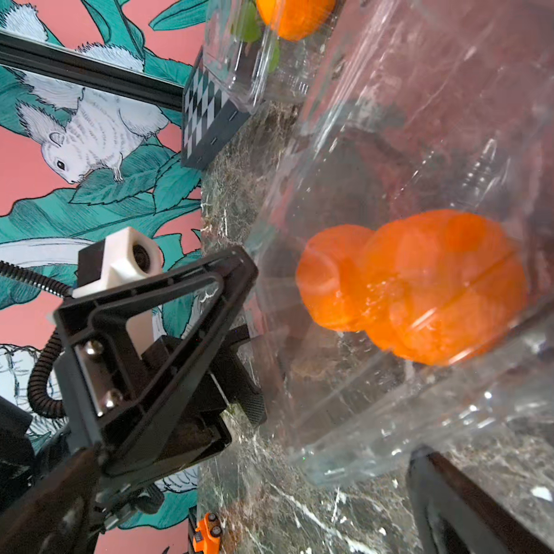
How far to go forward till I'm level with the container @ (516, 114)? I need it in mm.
83 mm
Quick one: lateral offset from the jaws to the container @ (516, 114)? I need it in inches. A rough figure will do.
Right by 4 in
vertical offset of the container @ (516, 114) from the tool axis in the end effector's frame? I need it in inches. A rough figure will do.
Up by 4 in
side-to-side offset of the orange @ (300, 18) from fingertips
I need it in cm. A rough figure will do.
Right by 3 cm
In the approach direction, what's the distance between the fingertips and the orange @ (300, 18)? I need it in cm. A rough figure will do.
21 cm
